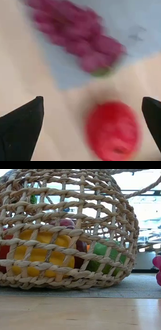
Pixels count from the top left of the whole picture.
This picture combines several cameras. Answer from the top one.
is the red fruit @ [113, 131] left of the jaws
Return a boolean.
False
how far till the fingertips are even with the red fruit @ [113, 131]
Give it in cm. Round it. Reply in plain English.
The gripper's remaining advance to be level with the red fruit @ [113, 131] is 8 centimetres.
